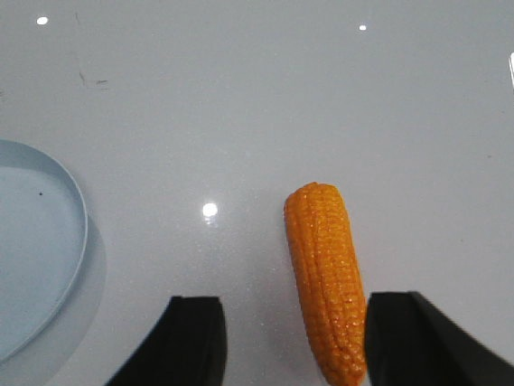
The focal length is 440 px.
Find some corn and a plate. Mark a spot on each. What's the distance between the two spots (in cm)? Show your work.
Corn: pixel (331, 300), depth ≈ 26.5 cm
Plate: pixel (42, 208), depth ≈ 35.1 cm
Gap across the image ≈ 22.4 cm
Depth gap = 35.1 - 26.5 = 8.6 cm
Straight-line distance = √(gap across the image² + depth gap²) = √(22.4² + 8.6²) = 24.0 cm
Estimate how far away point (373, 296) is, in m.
0.109
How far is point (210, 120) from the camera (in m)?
0.396
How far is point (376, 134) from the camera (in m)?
0.383
